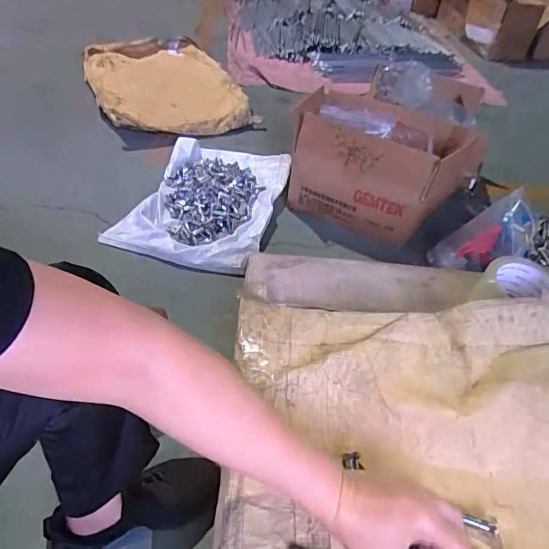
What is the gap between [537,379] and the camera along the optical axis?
0.465 metres

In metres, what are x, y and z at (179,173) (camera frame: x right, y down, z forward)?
(-0.279, -0.297, 1.309)

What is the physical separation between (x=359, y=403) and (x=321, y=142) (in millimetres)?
777

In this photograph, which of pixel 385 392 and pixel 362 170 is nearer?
pixel 385 392

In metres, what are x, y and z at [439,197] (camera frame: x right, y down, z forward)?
(0.420, -0.196, 1.126)

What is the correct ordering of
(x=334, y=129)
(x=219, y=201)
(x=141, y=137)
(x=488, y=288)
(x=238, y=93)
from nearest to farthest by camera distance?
(x=488, y=288), (x=334, y=129), (x=219, y=201), (x=141, y=137), (x=238, y=93)

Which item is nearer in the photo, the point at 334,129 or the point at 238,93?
the point at 334,129

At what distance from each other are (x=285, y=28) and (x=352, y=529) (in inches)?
99.05

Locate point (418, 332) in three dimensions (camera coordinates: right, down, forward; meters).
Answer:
(0.167, 0.067, 0.513)

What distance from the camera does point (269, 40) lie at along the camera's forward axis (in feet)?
7.917

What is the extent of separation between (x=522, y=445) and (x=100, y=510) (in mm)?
494

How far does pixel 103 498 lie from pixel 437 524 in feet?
1.316

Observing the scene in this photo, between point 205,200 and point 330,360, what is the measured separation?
2.671ft

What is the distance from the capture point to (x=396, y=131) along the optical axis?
3.888 ft

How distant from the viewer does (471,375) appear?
49.1 cm

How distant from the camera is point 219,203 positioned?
118.5cm

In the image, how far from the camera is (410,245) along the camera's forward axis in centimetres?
125.8

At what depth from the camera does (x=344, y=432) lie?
0.463 metres

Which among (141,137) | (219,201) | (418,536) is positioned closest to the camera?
(418,536)

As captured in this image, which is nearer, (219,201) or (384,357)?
(384,357)

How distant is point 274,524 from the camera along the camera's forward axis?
1.268 ft

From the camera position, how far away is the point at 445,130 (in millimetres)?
1168

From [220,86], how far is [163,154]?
540 millimetres
